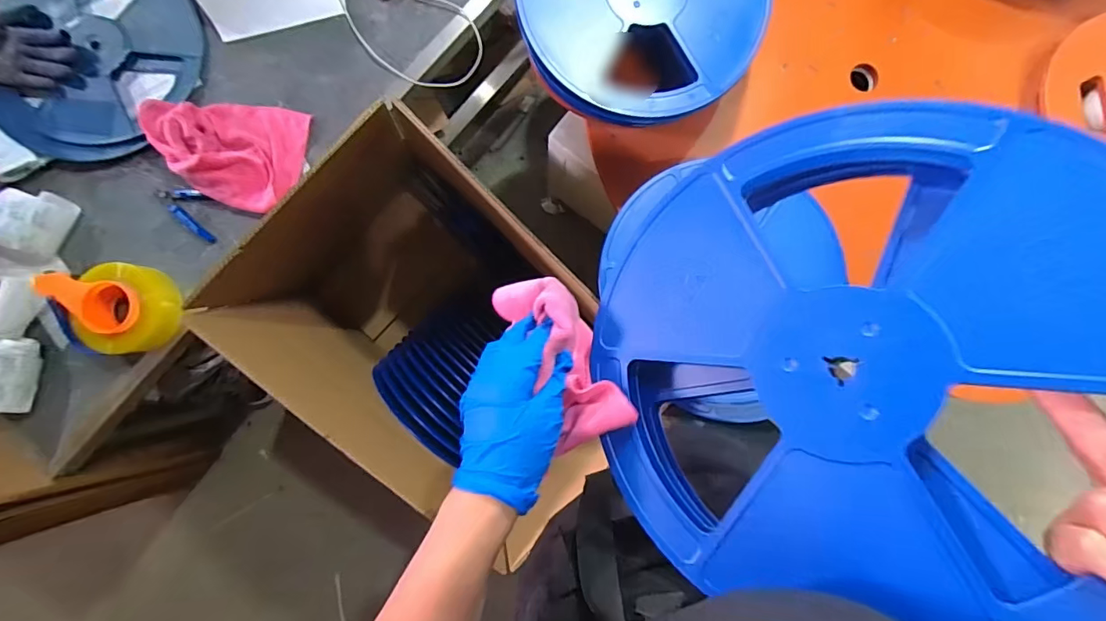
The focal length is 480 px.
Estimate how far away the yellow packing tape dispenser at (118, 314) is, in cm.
74.5
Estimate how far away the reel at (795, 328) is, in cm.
29.2
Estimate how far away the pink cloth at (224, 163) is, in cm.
75.8
